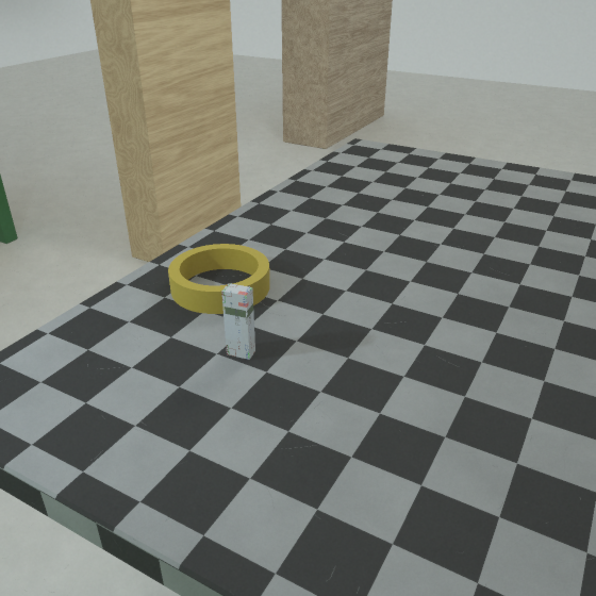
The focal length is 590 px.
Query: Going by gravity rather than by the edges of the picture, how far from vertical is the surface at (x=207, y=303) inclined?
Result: 0 deg.
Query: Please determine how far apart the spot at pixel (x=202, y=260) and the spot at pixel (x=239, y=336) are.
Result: 156 millimetres.
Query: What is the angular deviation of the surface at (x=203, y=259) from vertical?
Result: 0 deg.
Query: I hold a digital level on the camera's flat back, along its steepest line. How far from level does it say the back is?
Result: 59 deg.
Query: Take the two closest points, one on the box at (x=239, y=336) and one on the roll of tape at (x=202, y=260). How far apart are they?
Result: 53 millimetres.
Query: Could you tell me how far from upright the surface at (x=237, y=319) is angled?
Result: 0 deg.
